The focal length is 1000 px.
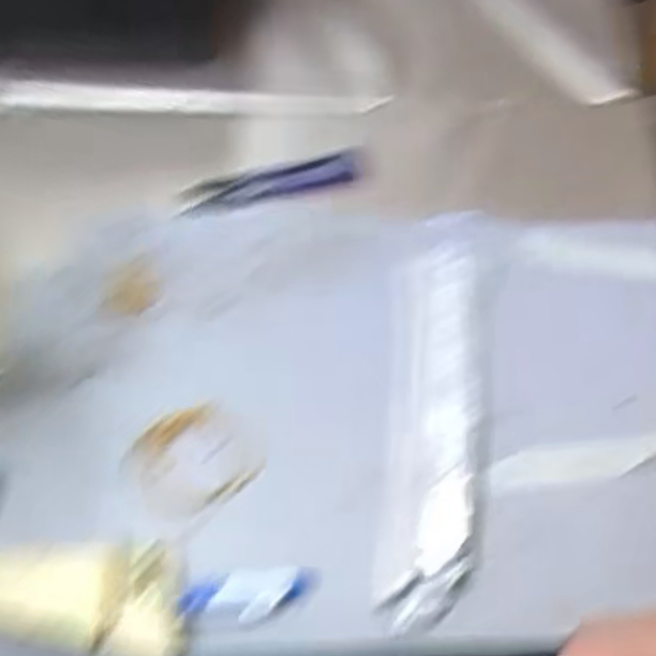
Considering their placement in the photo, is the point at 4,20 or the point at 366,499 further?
the point at 4,20

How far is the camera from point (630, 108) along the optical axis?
601mm

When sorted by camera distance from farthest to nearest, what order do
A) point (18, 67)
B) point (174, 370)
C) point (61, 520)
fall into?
1. point (18, 67)
2. point (174, 370)
3. point (61, 520)

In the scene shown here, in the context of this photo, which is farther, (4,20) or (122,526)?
(4,20)

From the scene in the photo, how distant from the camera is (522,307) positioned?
506 millimetres

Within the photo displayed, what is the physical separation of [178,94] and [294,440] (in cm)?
27.7

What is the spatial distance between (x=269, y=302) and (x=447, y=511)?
0.496ft

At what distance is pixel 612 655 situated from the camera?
11.97 inches

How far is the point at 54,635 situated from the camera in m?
0.39

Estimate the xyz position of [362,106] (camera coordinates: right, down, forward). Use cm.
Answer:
(2.2, -13.8, 62.6)

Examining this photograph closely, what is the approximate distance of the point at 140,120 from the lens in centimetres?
62.6

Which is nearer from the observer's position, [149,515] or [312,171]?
[149,515]

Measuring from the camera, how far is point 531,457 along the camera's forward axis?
45.0 cm

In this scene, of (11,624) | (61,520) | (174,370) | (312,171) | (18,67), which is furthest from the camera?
(18,67)

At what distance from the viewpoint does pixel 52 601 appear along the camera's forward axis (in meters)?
0.40

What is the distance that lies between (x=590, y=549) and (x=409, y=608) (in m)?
0.09

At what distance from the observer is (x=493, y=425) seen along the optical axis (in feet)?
1.50

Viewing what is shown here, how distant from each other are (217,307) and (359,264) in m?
0.08

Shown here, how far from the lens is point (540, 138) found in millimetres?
597

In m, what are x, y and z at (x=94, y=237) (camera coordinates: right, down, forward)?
(-0.128, -0.050, 0.552)

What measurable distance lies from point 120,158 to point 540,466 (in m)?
0.33

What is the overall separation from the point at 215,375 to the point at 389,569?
0.13 m

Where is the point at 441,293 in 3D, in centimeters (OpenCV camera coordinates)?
(5.8, -1.8, 51.0)
